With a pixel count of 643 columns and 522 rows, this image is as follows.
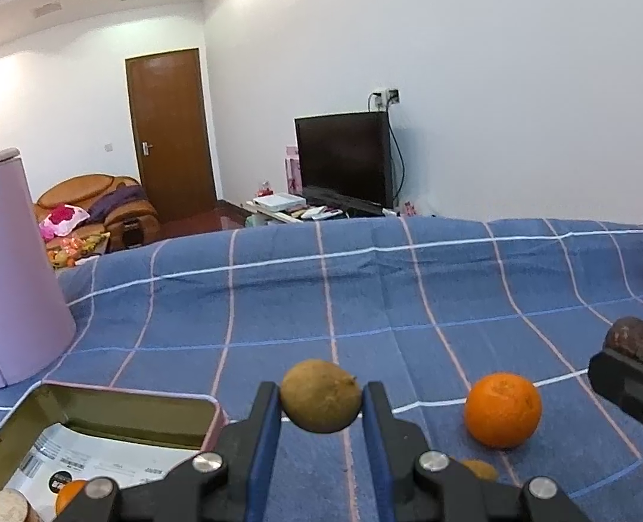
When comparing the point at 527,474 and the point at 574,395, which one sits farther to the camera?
the point at 574,395

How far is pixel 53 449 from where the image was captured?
6.86 inches

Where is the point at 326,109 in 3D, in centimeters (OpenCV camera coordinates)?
(2.9, -90.9, 205.7)

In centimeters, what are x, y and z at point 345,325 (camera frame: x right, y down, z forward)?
(2.0, 5.5, 30.8)

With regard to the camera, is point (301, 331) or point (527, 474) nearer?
point (527, 474)

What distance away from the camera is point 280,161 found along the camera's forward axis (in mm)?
2757

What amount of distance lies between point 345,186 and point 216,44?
2.80m

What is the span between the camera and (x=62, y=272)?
0.39 metres

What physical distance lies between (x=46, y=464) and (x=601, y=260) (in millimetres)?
553

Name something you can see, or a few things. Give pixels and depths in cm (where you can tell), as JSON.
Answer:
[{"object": "pink kettle", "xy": [2, 275]}, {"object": "blue checked cloth", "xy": [331, 298], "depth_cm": 33.2}]

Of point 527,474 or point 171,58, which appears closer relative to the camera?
point 527,474

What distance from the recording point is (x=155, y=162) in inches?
148.93

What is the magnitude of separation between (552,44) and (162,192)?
4.01 meters

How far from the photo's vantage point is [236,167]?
365.6cm

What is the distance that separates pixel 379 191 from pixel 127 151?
10.623 feet

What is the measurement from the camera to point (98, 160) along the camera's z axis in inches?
133.47

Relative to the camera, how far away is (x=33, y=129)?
2851mm

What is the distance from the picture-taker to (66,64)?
286.5 cm
